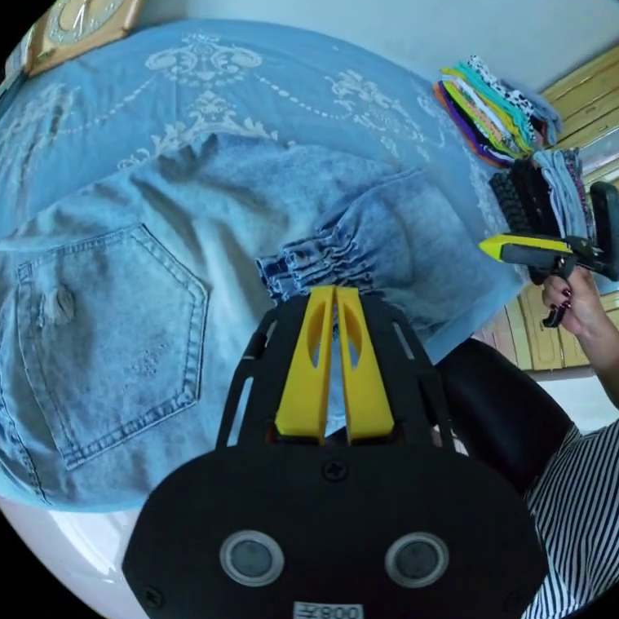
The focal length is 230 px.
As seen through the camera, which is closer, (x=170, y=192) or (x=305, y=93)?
(x=170, y=192)

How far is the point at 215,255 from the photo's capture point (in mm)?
263

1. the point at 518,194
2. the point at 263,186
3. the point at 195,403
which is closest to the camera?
the point at 195,403

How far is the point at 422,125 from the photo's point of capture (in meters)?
0.545

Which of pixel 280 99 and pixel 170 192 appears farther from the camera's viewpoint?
pixel 280 99

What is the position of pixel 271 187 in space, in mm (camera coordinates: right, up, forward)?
(-60, 179, 309)

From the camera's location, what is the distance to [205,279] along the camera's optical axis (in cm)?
25.4

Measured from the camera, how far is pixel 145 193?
238 millimetres

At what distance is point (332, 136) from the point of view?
38.6cm

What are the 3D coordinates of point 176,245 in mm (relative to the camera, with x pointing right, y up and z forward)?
(-162, 75, 247)

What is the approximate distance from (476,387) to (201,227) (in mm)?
523

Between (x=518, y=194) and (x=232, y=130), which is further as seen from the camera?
(x=518, y=194)

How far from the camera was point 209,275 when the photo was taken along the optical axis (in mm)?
256

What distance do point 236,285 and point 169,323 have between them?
8.9 cm

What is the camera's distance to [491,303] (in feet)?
1.374

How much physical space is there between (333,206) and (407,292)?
175mm

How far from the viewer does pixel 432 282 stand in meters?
0.352

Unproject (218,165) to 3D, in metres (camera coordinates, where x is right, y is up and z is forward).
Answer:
(-0.139, 0.208, 0.287)

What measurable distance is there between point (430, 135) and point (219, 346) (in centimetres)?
82.4

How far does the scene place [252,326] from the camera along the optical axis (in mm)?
260

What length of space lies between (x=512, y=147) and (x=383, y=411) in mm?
1190

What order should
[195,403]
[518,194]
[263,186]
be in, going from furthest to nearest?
[518,194], [263,186], [195,403]

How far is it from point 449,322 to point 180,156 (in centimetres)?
50.9
